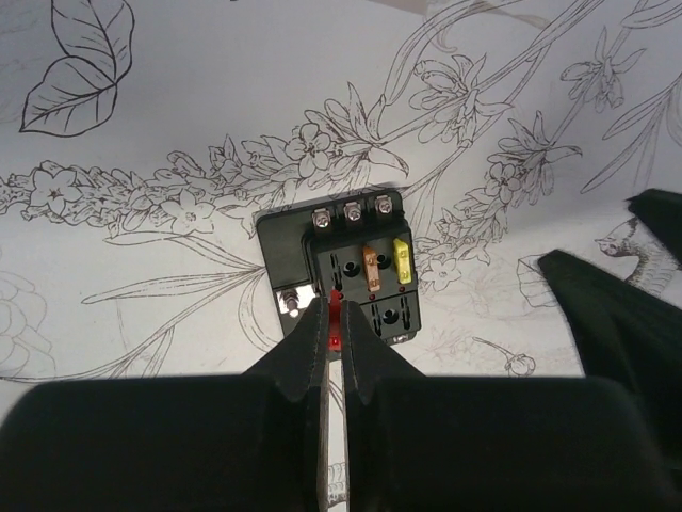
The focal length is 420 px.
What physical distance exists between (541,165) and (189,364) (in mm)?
210

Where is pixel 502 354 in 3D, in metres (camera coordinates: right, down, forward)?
(0.099, 0.060, 0.257)

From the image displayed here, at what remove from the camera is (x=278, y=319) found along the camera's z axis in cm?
21.6

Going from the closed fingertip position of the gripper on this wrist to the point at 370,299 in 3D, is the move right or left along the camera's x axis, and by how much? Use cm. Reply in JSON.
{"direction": "right", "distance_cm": 2.0}

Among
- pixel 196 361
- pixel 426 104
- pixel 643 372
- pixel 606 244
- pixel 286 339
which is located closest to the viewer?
pixel 286 339

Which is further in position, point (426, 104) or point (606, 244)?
point (606, 244)

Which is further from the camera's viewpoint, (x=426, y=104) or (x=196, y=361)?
(x=196, y=361)

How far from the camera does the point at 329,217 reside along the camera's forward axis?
19.4 centimetres

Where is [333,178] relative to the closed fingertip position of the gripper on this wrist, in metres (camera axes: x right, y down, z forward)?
(0.002, -0.055, 0.047)

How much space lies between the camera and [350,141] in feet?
0.629

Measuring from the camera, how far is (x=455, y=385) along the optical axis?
1.33 inches

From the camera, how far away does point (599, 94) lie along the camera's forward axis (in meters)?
0.210

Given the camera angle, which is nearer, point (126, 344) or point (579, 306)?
point (579, 306)

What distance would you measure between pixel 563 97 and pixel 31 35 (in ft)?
0.761

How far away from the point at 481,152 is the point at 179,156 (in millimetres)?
142

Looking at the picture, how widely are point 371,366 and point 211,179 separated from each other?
13.1cm

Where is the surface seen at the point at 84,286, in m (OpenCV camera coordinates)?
(-0.117, 0.013, 0.189)

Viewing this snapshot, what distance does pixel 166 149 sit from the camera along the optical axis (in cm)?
17.7

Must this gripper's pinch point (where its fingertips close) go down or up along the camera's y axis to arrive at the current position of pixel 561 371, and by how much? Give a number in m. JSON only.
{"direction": "down", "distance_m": 0.057}

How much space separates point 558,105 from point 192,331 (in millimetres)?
216

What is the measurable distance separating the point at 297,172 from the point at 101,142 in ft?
0.269

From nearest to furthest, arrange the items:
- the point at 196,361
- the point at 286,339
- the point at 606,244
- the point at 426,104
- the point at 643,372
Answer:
the point at 286,339 → the point at 643,372 → the point at 426,104 → the point at 196,361 → the point at 606,244

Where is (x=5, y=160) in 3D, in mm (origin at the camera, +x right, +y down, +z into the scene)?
(-135, -39, 166)

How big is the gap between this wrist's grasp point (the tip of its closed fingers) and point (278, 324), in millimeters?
74

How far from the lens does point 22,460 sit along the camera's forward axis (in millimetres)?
30

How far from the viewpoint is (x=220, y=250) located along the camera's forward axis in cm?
19.7

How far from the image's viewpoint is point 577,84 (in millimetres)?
206
